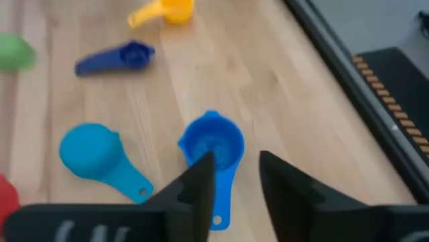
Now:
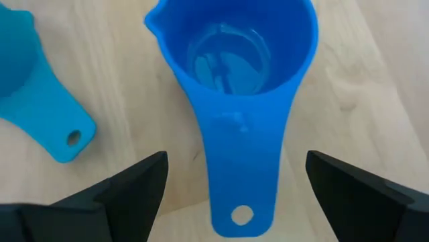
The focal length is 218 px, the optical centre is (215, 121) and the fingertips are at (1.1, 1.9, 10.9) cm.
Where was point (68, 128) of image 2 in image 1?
[139, 187]
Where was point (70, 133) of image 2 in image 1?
[140, 189]
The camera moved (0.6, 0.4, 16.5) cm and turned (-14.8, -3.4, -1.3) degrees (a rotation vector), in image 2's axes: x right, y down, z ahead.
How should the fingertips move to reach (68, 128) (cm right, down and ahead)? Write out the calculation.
Match in image 1: (139, 187)
Lens distortion: small
Without the rotation = (139, 187) rotated by (14.8, 3.4, 1.3) degrees = (155, 127)
Shift in x = 155 - 68 = 87 px
Pixels from centre = 155 - 215 = -60 px
Depth = (focal length * move right - pixels from centre * move ahead) / shift = (218 * 0.6 - (-60) * 16.5) / 87 = (130.8 - (-990)) / 87 = 1120.8 / 87 = 12.9 cm
Right of the camera = (x - centre x) * depth / focal length = (68 - 215) * 12.9 / 218 = -8.7 cm
Down from the camera = (y - centre y) * depth / focal length = (128 - 121) * 12.9 / 218 = 0.4 cm
Offset = (right, down, depth) - fingertips = (-8.7, 0.4, 12.9) - (1.1, 1.9, 10.9) = (-9.8, -1.5, 2.0) cm
Between the fingers? no
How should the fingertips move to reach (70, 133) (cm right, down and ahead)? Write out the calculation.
Match in image 1: (140, 189)
Lens distortion: small
Without the rotation = (140, 189) rotated by (14.8, 3.4, 1.3) degrees = (156, 128)
Shift in x = 156 - 70 = 86 px
Pixels from centre = 156 - 215 = -59 px
Depth = (focal length * move right - pixels from centre * move ahead) / shift = (218 * 0.6 - (-59) * 16.5) / 86 = (130.8 - (-973.5)) / 86 = 1104.3 / 86 = 12.8 cm
Right of the camera = (x - centre x) * depth / focal length = (70 - 215) * 12.8 / 218 = -8.5 cm
Down from the camera = (y - centre y) * depth / focal length = (133 - 121) * 12.8 / 218 = 0.7 cm
Offset = (right, down, depth) - fingertips = (-8.5, 0.7, 12.8) - (1.1, 1.9, 10.9) = (-9.6, -1.2, 1.9) cm
Between the fingers? no
